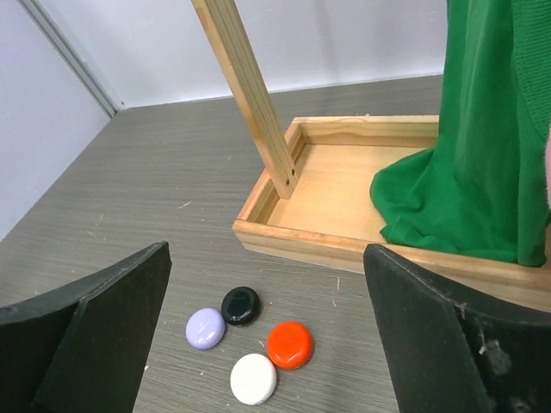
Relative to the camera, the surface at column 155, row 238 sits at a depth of five hundred fifty-six millimetres.
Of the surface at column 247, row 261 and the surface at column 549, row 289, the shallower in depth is the surface at column 549, row 289.
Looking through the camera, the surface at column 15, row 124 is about seven hundred sixty millimetres away.
